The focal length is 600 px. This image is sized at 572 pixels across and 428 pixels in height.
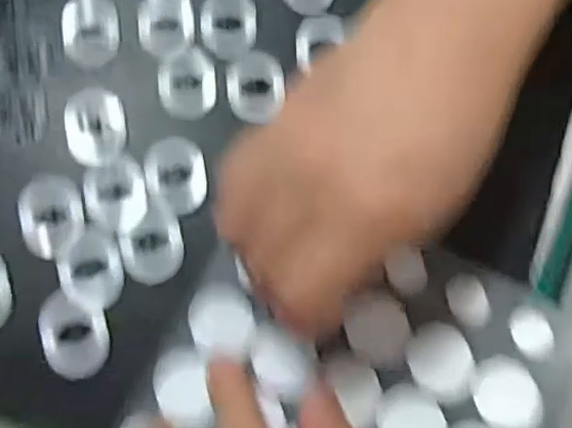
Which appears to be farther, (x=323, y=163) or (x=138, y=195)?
(x=138, y=195)

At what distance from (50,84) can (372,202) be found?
0.180 metres

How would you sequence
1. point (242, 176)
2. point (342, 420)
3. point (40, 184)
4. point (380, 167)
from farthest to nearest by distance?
point (40, 184) → point (342, 420) → point (242, 176) → point (380, 167)

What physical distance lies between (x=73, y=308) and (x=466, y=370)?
0.176 m

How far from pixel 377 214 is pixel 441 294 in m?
0.097

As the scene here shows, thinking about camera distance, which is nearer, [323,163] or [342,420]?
[323,163]

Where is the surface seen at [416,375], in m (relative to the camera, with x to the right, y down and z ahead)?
(0.057, 0.071, 0.266)

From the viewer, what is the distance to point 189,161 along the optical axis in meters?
0.284

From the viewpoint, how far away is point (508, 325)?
275mm

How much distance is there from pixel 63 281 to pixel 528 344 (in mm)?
211

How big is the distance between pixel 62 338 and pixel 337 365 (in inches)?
4.78

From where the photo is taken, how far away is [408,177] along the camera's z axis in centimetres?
19.8

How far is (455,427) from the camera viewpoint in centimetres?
26.1

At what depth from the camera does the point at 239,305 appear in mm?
269

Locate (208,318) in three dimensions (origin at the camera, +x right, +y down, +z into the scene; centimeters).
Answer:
(-3.4, 4.7, 26.7)

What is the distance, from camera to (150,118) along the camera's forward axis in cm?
28.9

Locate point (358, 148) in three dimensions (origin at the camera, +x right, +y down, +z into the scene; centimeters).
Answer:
(2.4, -2.2, 20.0)

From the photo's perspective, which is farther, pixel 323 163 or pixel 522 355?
pixel 522 355

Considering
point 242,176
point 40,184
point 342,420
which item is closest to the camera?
point 242,176

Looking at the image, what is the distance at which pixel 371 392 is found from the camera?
10.35 inches

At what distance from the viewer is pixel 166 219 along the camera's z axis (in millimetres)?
280

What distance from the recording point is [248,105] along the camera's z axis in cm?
29.6

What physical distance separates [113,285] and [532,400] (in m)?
0.191
